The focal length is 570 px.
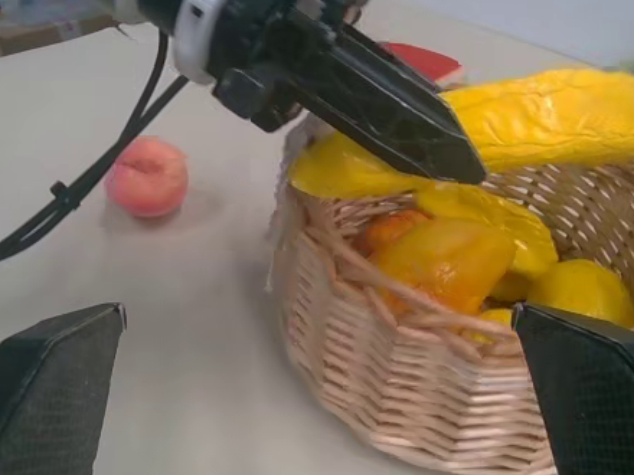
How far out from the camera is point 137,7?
0.199m

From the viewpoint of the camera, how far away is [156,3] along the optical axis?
192mm

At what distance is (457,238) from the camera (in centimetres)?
27.9

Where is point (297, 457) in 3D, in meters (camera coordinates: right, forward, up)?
(-0.009, 0.254, -0.100)

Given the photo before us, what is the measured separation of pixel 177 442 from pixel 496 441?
0.464ft

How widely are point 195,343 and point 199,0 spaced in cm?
18.4

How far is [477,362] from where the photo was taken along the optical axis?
0.208 m

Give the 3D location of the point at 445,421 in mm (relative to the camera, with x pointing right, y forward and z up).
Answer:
(52, 230, -75)

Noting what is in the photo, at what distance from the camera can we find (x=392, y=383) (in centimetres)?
22.8

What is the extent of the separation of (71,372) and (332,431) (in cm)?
20.7

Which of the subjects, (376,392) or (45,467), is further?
(376,392)

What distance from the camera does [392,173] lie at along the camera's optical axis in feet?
0.678

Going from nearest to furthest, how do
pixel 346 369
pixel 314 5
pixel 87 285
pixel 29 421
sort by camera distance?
pixel 29 421
pixel 314 5
pixel 346 369
pixel 87 285

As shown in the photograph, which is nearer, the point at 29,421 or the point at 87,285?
the point at 29,421

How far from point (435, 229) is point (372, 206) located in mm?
57

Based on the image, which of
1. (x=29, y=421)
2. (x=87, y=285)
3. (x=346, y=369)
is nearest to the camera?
(x=29, y=421)

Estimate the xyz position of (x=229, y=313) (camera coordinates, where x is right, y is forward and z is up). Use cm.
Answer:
(-5.0, 32.4, -4.4)

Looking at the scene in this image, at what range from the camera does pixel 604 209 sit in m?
0.329

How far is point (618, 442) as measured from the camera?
71 millimetres

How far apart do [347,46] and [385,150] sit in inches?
1.37

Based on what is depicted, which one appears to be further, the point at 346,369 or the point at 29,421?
the point at 346,369

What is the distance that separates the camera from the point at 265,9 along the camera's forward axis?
0.178 m

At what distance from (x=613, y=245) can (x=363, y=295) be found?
17.9 cm
